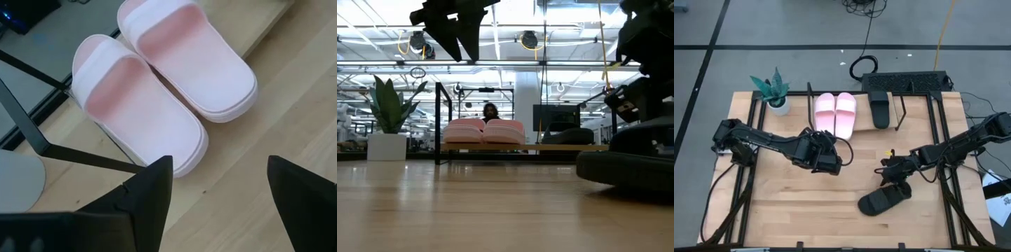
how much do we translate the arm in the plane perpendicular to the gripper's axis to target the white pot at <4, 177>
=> Left: 11.3 in, down: 4.6 in.
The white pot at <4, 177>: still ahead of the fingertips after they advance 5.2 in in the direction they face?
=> Yes.
